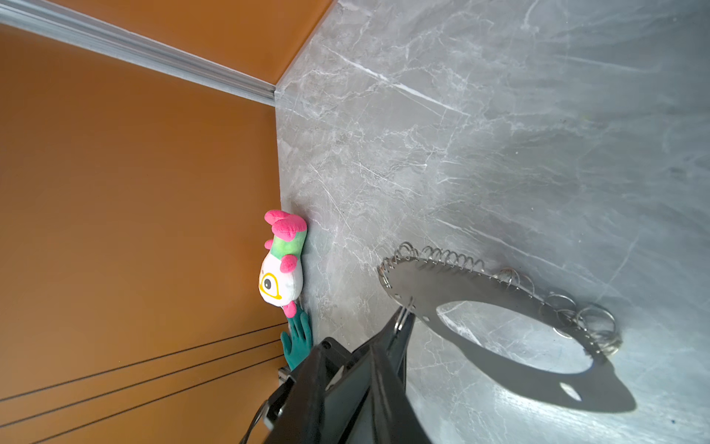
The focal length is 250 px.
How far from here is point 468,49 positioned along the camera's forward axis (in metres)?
0.278

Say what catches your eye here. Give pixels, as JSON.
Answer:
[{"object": "key ring", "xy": [475, 265]}]

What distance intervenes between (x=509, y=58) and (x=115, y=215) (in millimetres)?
690

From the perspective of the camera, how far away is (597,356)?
19.5 centimetres

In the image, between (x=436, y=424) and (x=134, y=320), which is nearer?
(x=436, y=424)

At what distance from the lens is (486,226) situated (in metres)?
0.260

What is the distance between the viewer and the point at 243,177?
0.671m

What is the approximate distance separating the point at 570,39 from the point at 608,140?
88 millimetres

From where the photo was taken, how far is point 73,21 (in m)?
0.481

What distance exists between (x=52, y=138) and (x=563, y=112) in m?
0.772

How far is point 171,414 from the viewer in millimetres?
503

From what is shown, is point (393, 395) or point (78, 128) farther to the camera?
point (78, 128)

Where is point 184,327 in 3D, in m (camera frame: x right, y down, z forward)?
(-0.354, 0.224, 0.539)

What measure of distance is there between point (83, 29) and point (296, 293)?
64.9 centimetres

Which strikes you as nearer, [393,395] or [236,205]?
[393,395]

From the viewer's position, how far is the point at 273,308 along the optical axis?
0.667 m

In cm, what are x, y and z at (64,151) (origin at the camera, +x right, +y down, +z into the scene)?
(-53.1, -11.5, 46.6)

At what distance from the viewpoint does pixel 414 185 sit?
0.330 meters
